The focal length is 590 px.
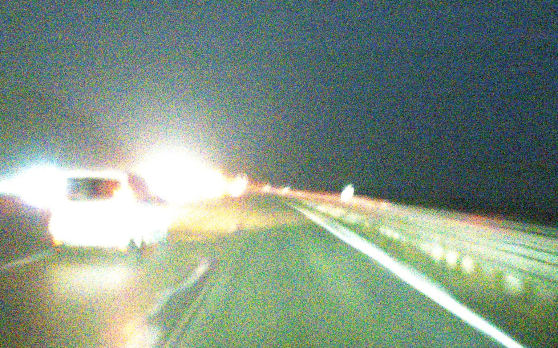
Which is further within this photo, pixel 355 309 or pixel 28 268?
pixel 28 268

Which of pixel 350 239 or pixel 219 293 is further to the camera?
pixel 350 239

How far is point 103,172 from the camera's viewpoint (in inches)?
429

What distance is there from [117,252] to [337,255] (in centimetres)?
490

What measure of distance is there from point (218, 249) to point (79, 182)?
4.05 m

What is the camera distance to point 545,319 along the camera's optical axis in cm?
676

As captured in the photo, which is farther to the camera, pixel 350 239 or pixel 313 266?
pixel 350 239

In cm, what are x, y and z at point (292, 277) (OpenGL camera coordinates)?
(23, -166, -982)

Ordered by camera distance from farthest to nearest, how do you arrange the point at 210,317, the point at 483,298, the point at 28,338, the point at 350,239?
the point at 350,239
the point at 483,298
the point at 210,317
the point at 28,338

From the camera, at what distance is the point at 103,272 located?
10532mm

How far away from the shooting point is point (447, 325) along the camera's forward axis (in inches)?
265

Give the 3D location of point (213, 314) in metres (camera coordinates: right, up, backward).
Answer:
(-0.78, -1.59, -6.98)

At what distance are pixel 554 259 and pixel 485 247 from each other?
7.27 feet

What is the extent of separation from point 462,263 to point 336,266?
8.99ft

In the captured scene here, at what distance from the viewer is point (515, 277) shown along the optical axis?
8.48m

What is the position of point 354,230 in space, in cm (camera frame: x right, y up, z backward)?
(263, -190, -2052)

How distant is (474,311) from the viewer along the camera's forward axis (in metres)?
7.25

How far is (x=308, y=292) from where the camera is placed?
8.40 metres

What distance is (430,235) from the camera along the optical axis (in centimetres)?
1270

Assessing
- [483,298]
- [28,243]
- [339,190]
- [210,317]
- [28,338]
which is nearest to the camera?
[28,338]

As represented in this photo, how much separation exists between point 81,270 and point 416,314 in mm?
6080

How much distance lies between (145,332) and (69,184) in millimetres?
5530

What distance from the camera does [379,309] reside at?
24.5 feet
